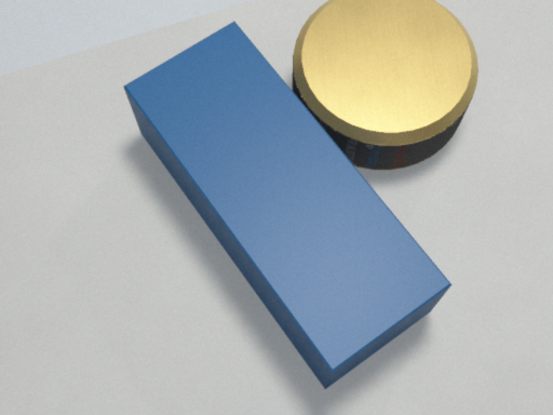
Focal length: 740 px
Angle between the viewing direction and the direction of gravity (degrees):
22
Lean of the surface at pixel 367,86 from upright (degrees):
90
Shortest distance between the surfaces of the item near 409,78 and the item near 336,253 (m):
0.006
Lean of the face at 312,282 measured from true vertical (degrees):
90
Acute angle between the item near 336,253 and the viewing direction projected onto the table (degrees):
35
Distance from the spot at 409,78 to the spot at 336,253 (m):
0.094
